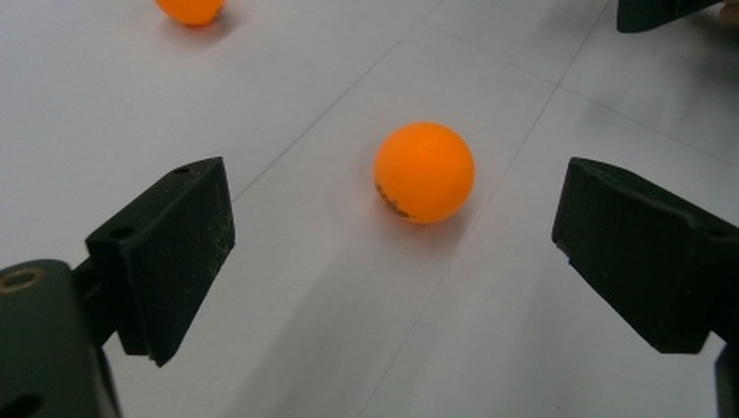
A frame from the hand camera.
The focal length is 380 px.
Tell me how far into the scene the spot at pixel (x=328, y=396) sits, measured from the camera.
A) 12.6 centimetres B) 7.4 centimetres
A
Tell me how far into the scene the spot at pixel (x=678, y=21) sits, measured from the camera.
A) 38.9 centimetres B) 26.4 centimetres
B
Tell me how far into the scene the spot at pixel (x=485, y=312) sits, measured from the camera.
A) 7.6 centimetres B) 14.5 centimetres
B
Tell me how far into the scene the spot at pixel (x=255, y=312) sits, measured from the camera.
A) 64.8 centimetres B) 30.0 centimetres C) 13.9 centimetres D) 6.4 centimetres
C
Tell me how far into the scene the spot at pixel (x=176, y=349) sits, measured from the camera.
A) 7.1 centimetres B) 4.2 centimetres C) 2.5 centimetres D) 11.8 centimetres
A
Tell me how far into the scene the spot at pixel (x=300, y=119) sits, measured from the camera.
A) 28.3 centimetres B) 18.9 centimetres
B
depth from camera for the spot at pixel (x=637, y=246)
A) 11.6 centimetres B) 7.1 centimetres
B
